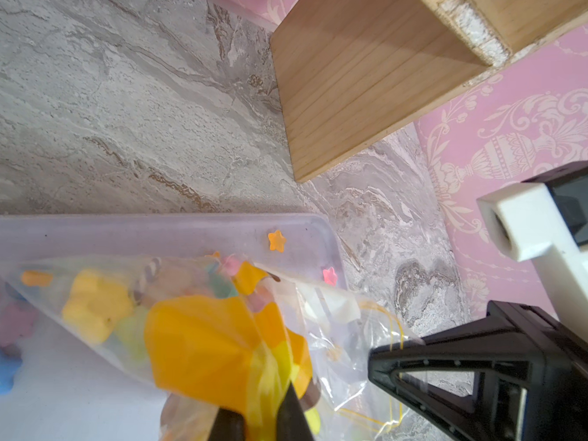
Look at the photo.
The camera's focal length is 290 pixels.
Guess how far the spot at 177,162 is from the lens. -> The distance from the camera to the spot at 177,162 is 0.260 meters.
distance from camera to the spot at 249,57? -> In camera coordinates, the spot at 249,57 has a depth of 0.367 meters.
Given the spot at 576,114 and the spot at 400,121, return the one farther from the camera. -> Out of the spot at 576,114 and the spot at 400,121, the one further from the camera is the spot at 576,114.
Let me know whether the spot at 101,207 is farther from the camera than 0.51 meters. -> Nope.
What is the distance between the spot at 249,57 and the spot at 177,162, measured point to point? -> The estimated distance from the spot at 177,162 to the spot at 249,57 is 0.185 meters.
